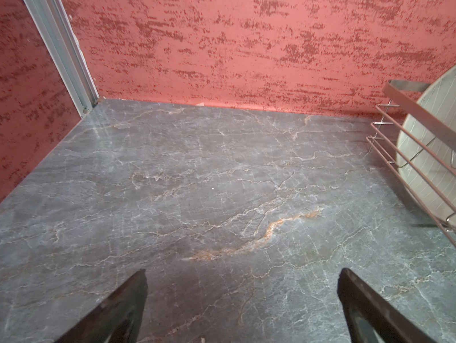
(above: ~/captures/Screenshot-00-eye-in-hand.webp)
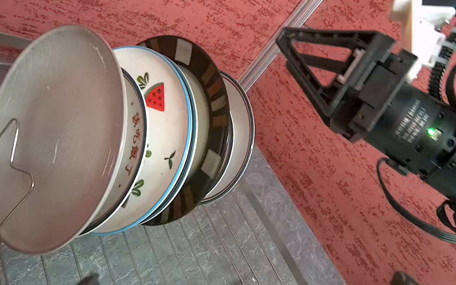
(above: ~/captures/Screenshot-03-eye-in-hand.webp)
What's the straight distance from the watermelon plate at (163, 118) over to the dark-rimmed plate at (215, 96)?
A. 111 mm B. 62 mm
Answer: B
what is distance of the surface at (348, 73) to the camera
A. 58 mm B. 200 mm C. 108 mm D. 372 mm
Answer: B
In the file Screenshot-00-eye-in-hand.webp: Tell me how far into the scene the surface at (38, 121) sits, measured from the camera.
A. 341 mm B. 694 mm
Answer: A
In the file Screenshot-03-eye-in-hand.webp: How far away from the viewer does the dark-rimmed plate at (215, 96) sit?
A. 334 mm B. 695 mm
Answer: A
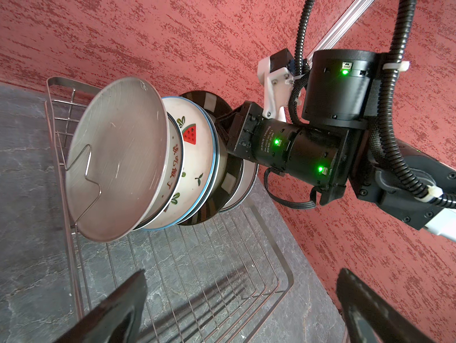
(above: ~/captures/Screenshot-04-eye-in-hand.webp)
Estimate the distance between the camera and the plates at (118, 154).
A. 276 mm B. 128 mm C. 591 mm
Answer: A
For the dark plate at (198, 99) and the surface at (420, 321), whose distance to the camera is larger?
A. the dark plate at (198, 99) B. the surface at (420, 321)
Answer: B
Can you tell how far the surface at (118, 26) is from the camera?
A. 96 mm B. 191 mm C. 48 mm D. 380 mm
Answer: D
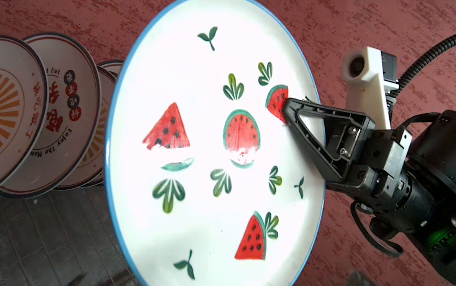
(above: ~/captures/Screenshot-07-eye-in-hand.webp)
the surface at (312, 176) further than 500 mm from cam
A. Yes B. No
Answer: B
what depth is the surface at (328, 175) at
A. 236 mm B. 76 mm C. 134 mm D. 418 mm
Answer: A
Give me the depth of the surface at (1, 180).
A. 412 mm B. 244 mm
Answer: B
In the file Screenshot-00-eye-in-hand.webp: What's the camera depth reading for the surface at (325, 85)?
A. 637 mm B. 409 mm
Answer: B
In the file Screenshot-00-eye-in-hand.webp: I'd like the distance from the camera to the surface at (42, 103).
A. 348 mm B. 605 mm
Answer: A
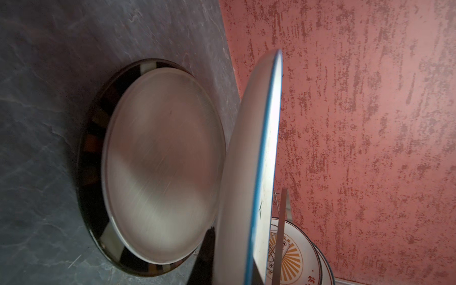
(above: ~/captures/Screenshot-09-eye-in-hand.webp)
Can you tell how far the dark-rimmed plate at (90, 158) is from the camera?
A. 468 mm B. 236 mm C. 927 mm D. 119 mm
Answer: D
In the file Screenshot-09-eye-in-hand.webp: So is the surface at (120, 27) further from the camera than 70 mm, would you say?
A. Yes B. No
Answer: A
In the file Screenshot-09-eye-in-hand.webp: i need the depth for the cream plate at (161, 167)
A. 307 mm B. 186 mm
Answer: B
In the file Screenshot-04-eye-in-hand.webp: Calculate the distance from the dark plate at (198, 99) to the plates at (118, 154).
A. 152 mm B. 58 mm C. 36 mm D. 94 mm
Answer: A
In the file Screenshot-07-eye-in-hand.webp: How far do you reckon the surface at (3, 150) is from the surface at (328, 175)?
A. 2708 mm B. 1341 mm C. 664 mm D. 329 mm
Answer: D
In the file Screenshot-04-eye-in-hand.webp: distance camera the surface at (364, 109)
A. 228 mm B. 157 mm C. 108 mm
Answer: B
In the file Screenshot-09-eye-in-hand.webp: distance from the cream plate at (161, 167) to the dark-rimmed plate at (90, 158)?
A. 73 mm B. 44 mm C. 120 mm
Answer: A
